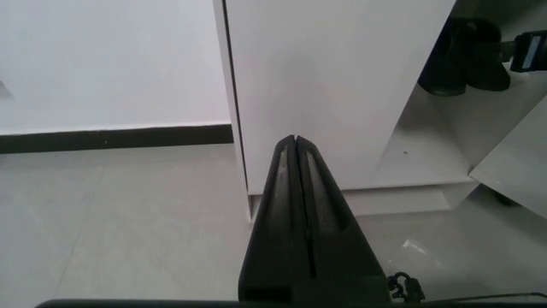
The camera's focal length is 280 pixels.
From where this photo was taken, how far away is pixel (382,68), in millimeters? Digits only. 273
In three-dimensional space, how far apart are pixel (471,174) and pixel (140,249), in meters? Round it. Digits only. 0.57
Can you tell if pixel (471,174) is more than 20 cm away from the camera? Yes
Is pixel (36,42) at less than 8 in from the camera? No
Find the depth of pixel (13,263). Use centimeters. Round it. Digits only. 48
